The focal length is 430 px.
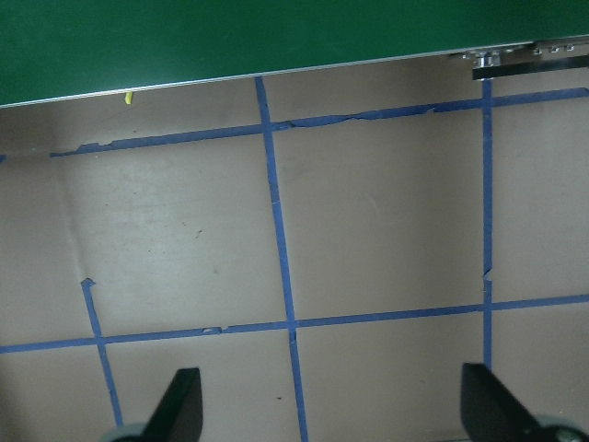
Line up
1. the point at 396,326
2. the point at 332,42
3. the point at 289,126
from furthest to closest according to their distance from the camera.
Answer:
the point at 396,326 > the point at 289,126 > the point at 332,42

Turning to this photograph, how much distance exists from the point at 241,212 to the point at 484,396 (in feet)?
1.30

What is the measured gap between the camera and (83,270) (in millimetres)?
522

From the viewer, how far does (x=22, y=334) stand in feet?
1.79

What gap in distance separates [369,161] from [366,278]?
0.14m

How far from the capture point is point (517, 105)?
0.46 metres

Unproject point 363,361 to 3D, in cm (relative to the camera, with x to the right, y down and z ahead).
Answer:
(8.3, 18.0, 54.3)

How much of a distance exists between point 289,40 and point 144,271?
0.32m

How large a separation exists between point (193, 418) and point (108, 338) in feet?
1.54

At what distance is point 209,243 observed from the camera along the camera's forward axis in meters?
0.51

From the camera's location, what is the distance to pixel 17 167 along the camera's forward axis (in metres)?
0.49

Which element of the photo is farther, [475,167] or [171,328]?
[171,328]

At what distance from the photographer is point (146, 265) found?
1.702 ft

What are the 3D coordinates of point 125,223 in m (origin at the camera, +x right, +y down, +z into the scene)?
(-0.205, 0.003, 0.506)

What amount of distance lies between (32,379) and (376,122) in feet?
1.81

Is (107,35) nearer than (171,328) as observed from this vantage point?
Yes

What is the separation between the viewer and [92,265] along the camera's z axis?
1.708 feet

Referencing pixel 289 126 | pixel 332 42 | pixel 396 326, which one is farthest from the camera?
pixel 396 326

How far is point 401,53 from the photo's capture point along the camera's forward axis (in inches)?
14.99

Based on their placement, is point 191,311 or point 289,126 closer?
point 289,126

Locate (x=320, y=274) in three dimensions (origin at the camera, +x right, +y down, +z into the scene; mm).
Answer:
(27, 66, 516)

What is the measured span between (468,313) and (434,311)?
0.04 metres

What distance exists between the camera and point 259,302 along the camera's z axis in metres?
0.53
